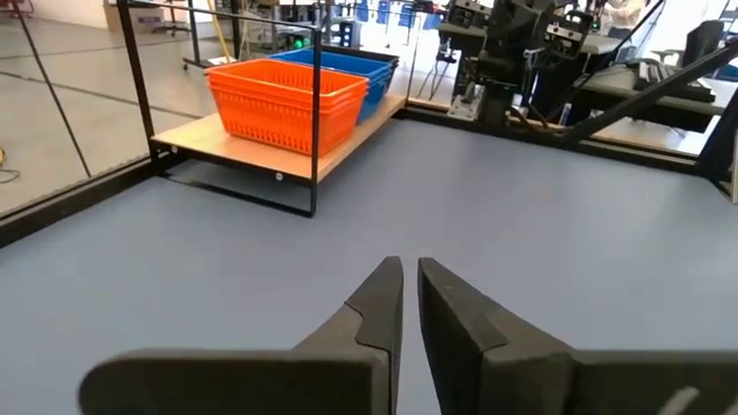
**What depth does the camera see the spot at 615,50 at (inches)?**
41.1 inches.

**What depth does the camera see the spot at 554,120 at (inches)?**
38.1 inches.

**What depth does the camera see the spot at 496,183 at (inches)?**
20.1 inches.

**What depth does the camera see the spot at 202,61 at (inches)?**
159.6 inches.

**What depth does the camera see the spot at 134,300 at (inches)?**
10.7 inches.

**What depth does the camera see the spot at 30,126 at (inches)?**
102.4 inches.

